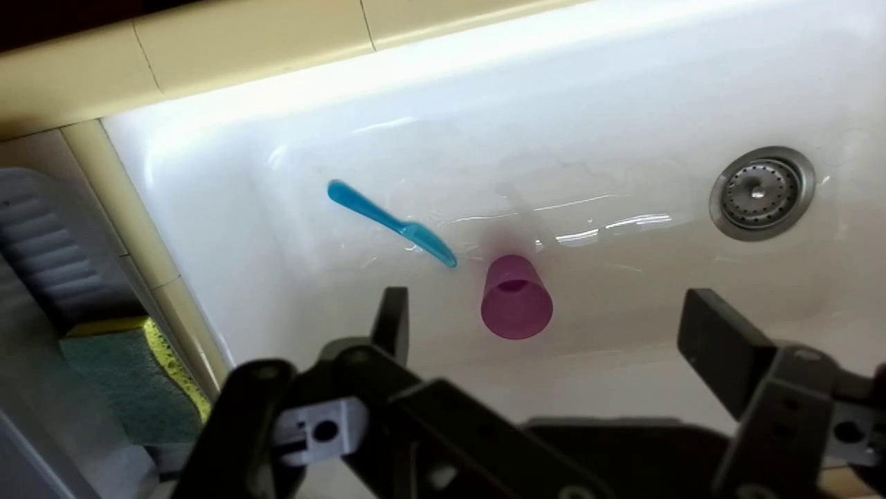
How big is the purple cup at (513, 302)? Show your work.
Real span ≈ 9.6 cm
Opposite edges: (491, 264), (532, 335)
Span in pixels = √((532 - 491)² + (335 - 264)²) = 82 px
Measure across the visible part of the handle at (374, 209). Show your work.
Real span ≈ 9.4 cm
Opposite edges: (328, 186), (402, 223)
Span in pixels = √((402 - 328)² + (223 - 186)²) = 83 px
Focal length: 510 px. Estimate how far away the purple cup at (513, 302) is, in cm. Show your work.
Depth = focal length · real span / span in pixels = 510 · 9.6 / 82 = 59.7 cm
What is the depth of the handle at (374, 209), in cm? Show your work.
Depth = focal length · real span / span in pixels = 510 · 9.4 / 83 = 57.8 cm
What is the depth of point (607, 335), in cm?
64.7
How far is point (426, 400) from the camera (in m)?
0.092
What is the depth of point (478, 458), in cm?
7.8
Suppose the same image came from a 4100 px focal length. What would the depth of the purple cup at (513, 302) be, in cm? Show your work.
Depth = focal length · real span / span in pixels = 4100 · 9.6 / 82 = 480.0 cm
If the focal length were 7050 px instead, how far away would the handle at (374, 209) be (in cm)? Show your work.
Depth = focal length · real span / span in pixels = 7050 · 9.4 / 83 = 798.4 cm
